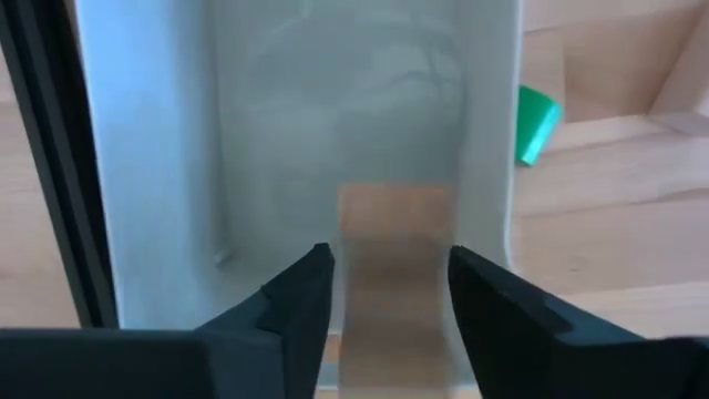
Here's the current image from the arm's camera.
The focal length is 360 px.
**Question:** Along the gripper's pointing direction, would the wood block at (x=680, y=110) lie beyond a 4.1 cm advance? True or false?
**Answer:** True

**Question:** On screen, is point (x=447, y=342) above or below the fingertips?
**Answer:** Point (x=447, y=342) appears below the fingertips in the camera image.

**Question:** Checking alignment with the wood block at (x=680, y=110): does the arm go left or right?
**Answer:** Pretty sure it's right.

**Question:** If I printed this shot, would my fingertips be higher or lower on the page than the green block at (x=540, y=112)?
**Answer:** In the shot, the fingertips appear lower than the green block at (x=540, y=112).

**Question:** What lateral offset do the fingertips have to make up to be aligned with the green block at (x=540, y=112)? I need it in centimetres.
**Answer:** Close to 7.6 cm right.

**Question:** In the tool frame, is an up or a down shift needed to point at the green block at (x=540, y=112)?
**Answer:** Shift up.

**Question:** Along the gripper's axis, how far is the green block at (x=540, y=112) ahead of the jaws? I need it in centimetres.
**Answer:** Close to 7.7 cm.

